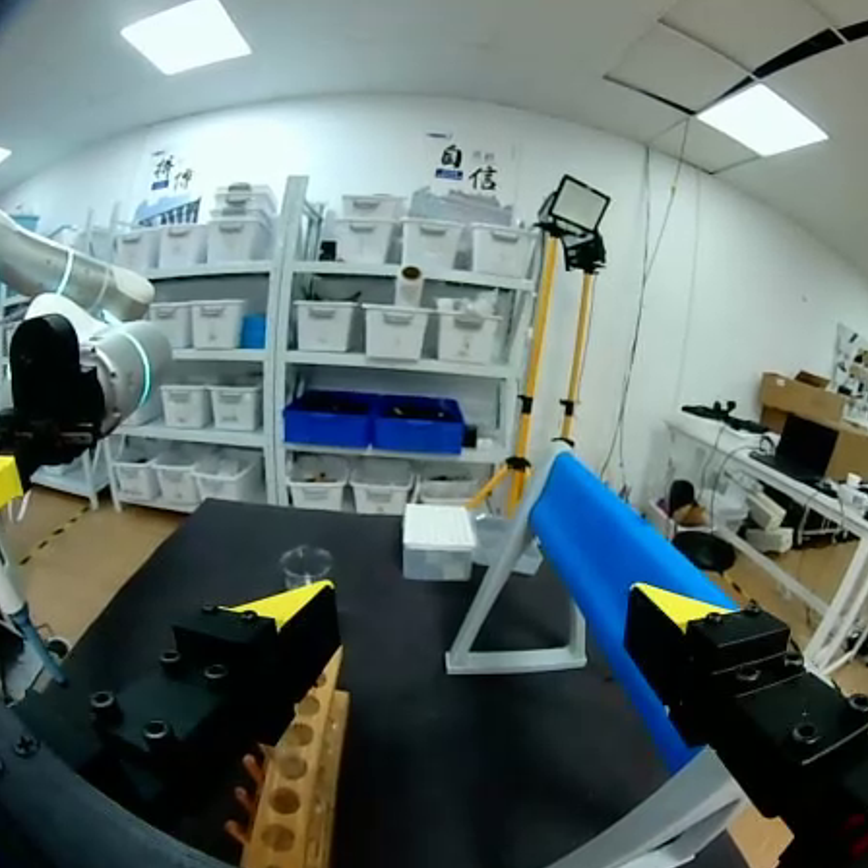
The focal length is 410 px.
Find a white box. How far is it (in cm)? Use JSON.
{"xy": [440, 541], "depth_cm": 57.3}
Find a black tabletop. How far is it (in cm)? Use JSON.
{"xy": [402, 750], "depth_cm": 29.6}
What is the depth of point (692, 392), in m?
2.654
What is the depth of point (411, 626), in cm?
47.6
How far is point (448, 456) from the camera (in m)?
1.910
